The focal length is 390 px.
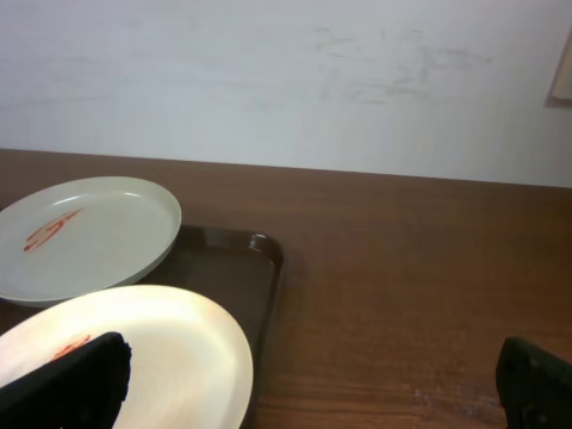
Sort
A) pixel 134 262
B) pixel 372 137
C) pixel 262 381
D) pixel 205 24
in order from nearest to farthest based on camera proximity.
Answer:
pixel 262 381
pixel 134 262
pixel 205 24
pixel 372 137

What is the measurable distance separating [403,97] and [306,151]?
0.166 metres

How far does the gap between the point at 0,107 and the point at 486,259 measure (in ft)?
2.369

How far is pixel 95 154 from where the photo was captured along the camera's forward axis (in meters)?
0.641

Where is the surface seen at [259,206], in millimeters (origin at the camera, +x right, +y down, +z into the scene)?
(-34, -10, 505)

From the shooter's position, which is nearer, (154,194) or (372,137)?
(154,194)

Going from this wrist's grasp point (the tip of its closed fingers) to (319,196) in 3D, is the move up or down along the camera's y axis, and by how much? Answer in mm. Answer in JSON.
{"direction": "up", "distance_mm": 60}

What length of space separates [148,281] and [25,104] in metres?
0.425

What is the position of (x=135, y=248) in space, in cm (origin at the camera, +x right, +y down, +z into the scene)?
(-15.2, 3.4, 40.1)

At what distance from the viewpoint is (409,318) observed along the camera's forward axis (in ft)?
1.098

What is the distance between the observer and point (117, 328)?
312mm

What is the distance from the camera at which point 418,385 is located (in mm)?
276

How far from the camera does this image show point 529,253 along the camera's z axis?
427 mm

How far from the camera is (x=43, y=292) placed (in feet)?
1.149

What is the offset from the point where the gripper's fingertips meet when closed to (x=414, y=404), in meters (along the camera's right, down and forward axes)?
(0.083, 0.098, 0.168)

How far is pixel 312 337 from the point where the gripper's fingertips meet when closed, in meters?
0.230

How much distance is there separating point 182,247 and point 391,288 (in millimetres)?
222

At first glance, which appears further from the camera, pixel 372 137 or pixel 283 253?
pixel 372 137

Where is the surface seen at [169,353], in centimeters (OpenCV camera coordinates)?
(-8.6, 10.4, 29.4)

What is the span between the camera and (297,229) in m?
0.460

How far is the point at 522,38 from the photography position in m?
0.500

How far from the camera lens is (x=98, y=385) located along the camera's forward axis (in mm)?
86

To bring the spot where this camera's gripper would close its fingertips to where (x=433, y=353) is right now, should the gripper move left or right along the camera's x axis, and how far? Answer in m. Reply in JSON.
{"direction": "right", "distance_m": 0.112}

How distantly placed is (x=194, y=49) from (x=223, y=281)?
1.148 ft

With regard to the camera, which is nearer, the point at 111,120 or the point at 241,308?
the point at 241,308

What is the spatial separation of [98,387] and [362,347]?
0.253 meters

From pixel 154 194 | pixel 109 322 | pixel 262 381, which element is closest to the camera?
pixel 262 381
